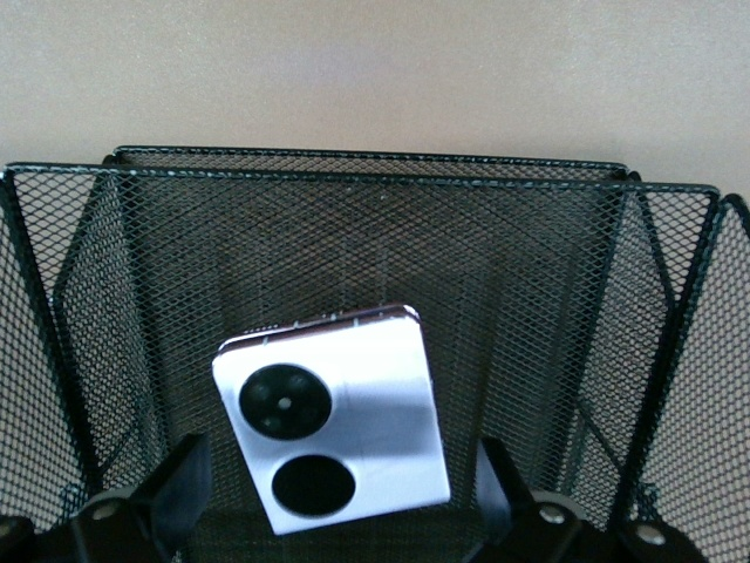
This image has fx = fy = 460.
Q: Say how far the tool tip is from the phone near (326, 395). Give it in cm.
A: 2.4
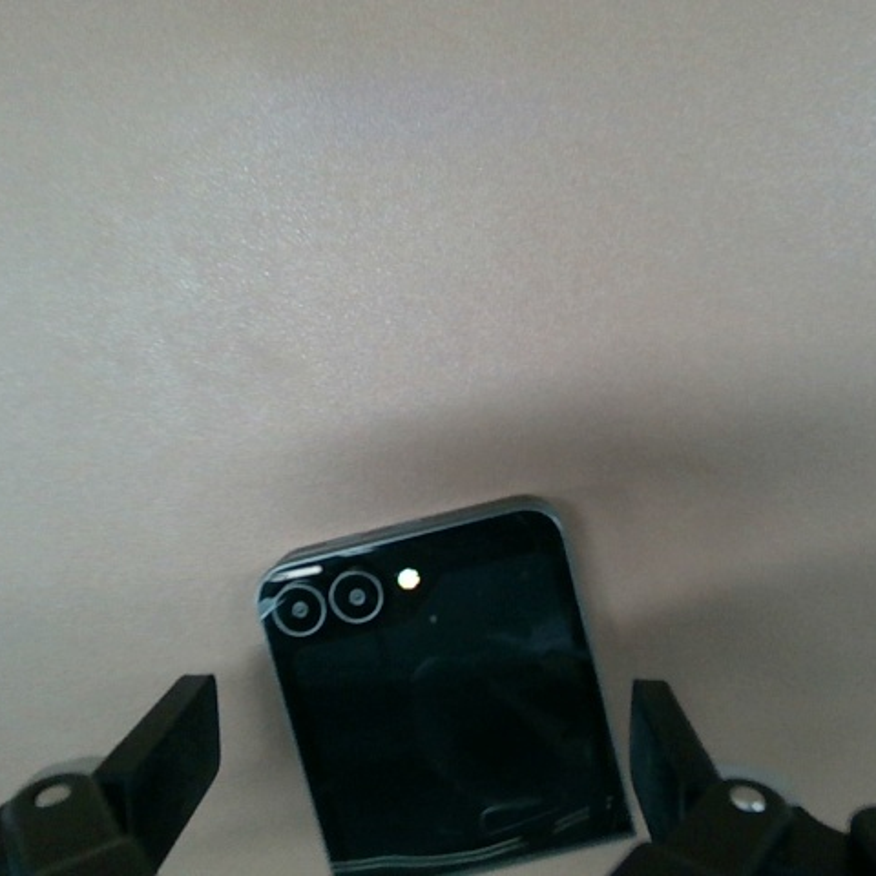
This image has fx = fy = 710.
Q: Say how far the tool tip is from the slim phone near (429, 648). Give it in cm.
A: 1.1
